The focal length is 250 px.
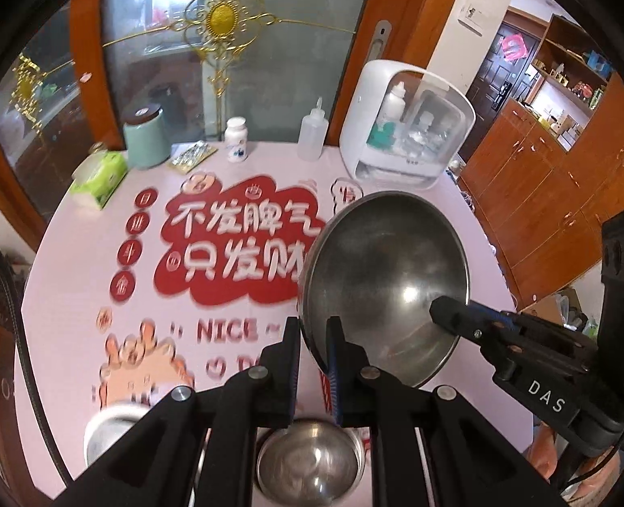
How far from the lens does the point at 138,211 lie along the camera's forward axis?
1.360 feet

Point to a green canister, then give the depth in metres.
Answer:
(146, 135), 0.414 metres

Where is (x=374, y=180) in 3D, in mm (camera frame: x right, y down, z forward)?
(148, -175, 563)

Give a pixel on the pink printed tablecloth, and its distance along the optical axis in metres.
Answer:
(108, 251), 0.355 metres

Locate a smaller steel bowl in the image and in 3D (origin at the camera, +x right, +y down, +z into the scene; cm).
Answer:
[308,462], at (-0.3, 27.2, 24.2)

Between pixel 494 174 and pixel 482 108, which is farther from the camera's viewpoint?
pixel 482 108

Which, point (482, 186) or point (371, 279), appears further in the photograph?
point (482, 186)

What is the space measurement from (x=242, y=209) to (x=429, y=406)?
17.99 inches

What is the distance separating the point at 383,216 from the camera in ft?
0.47

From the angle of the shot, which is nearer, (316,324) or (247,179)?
(316,324)

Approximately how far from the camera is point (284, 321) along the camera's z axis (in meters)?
0.36

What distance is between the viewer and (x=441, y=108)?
1.430 feet

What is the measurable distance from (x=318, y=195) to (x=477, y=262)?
1.381 feet

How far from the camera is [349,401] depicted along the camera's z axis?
2.65 inches

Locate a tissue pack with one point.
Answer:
(100, 178)

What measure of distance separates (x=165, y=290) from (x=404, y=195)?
1.219 feet

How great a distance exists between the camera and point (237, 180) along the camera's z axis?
50.3 cm

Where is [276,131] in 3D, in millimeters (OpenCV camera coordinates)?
(-95, -335, 624)

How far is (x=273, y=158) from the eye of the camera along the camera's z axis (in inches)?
22.24

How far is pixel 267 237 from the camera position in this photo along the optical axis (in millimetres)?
439

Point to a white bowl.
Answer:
(108, 429)

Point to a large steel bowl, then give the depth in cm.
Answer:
[385, 279], 15.5 cm

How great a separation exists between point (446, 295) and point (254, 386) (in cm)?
13.0
